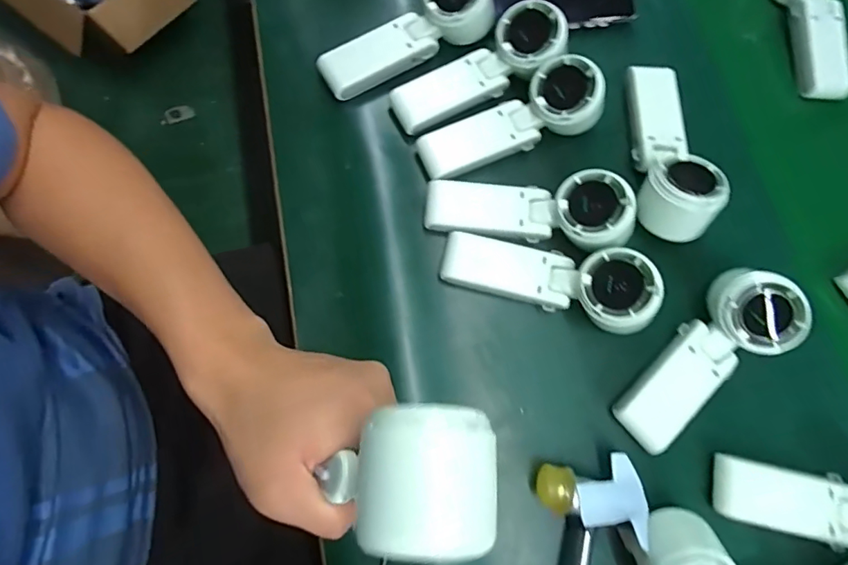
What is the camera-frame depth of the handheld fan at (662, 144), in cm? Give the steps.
Edges: (671, 69), (687, 243)
Physical span parallel to the image plane ~ 15.0 cm
Span in pixels = sqrt((687 - 671)**2 + (243 - 69)**2) = 175 px
Focal length ~ 490 px
Depth = focal length * physical span / span in pixels = 490 * 15.0 / 175 = 42.0 cm
